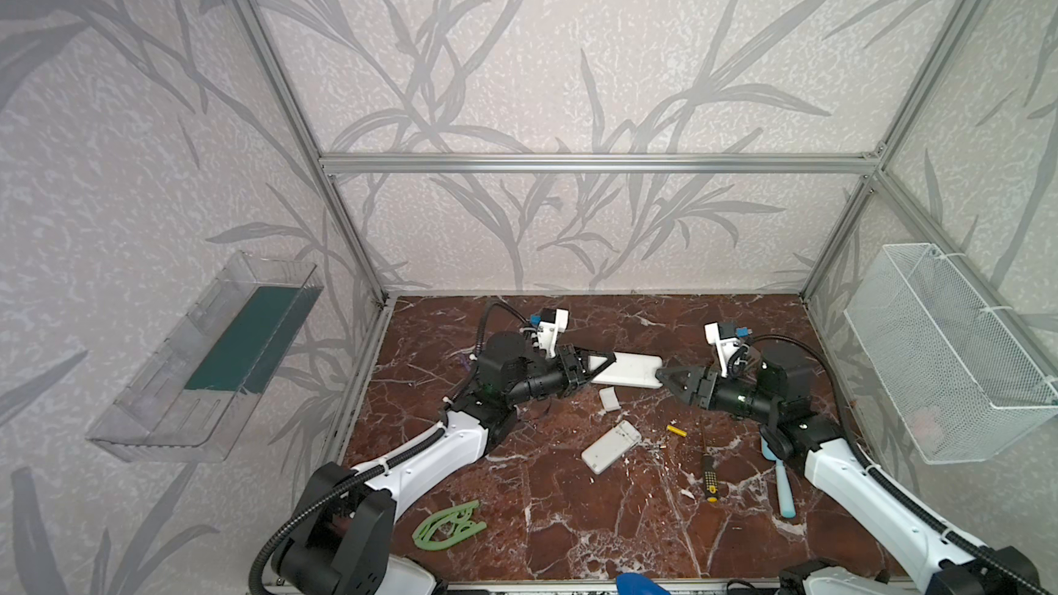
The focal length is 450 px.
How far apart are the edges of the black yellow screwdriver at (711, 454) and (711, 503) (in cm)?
10.5
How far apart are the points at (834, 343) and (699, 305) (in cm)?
36.3
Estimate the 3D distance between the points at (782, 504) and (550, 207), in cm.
81.3
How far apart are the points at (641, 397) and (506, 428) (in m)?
0.463
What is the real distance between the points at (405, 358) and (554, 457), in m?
0.459
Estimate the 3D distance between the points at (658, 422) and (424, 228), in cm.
74.0
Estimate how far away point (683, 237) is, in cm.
116.1
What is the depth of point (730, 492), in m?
0.899
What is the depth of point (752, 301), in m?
1.242
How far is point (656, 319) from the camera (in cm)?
119.6
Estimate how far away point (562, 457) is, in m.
0.948
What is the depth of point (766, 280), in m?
1.276
